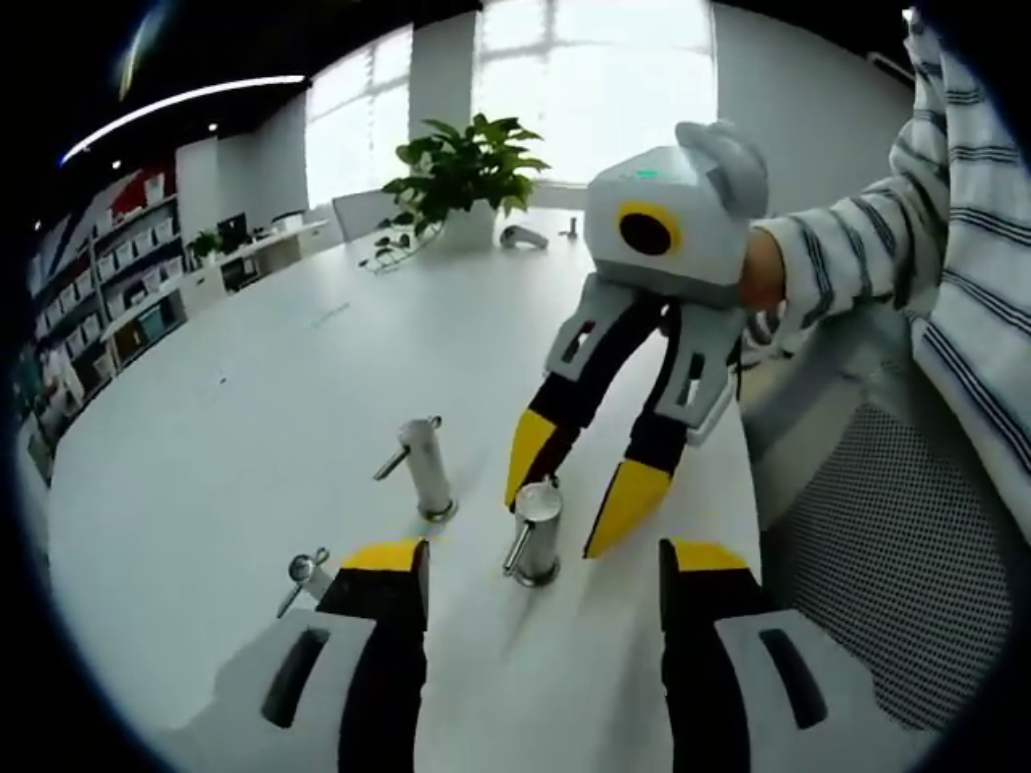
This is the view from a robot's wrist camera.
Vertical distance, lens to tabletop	180 mm
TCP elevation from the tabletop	65 mm
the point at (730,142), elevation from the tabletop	210 mm
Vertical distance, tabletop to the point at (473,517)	0 mm
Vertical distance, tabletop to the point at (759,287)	141 mm
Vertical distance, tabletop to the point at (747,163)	202 mm
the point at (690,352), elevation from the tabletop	113 mm
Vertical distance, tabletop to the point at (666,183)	185 mm
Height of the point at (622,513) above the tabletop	62 mm
